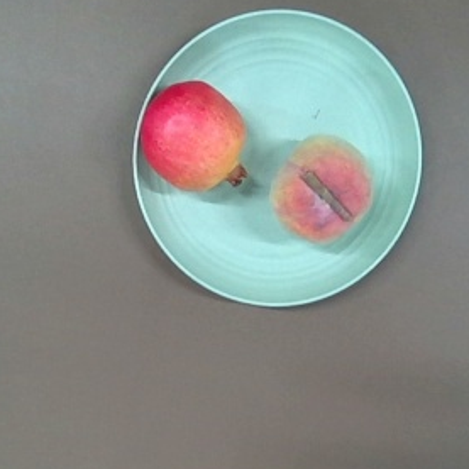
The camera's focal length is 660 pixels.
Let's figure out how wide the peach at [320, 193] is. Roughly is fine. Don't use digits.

sixty-eight millimetres

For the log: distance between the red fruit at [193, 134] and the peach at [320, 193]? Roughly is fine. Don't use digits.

one hundred millimetres

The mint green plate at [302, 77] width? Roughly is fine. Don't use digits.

two hundred twenty-six millimetres

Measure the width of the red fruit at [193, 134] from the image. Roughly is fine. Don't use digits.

seventy-four millimetres

